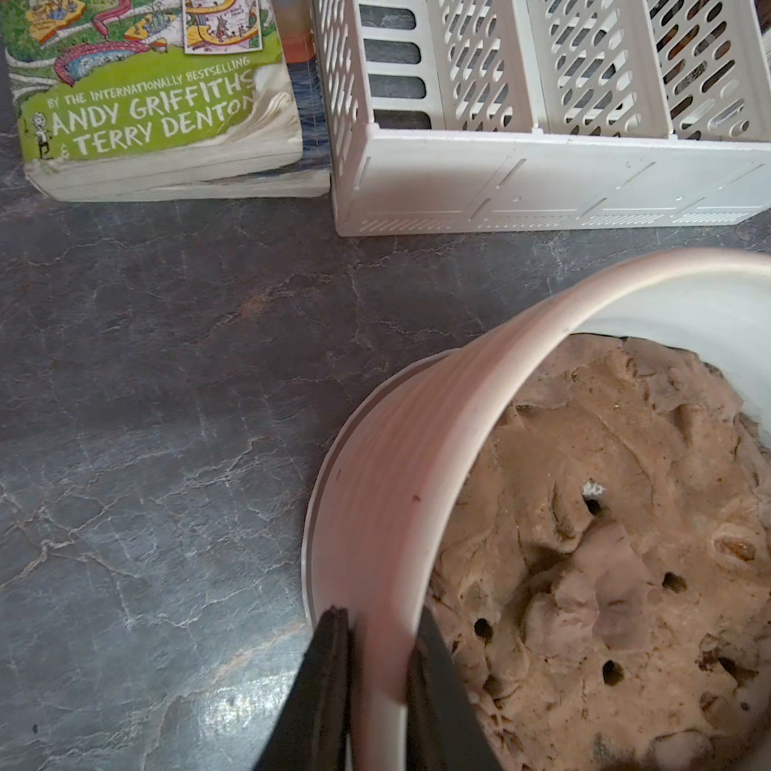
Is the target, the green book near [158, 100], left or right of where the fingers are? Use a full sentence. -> The green book near [158, 100] lies to the gripper's left.
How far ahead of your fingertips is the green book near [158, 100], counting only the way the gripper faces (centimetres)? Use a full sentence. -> In the pointing direction, the distance still to close between the jaws and the green book near [158, 100] is 18.4 cm.
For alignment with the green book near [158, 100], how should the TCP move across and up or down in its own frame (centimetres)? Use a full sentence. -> The sideways and vertical offset from the gripper's axis to the green book near [158, 100] is 10.6 cm left and 10.8 cm up.
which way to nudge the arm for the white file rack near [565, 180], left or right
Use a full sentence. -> The lateral correction needed for the white file rack near [565, 180] is to the right.
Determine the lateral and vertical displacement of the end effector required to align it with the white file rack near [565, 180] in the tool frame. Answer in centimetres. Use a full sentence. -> To line the gripper up with the white file rack near [565, 180] in its own frame, it should move 10.6 cm right and 7.3 cm up.
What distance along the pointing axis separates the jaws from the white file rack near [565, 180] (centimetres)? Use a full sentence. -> In the pointing direction, the distance still to close between the jaws and the white file rack near [565, 180] is 20.1 cm.
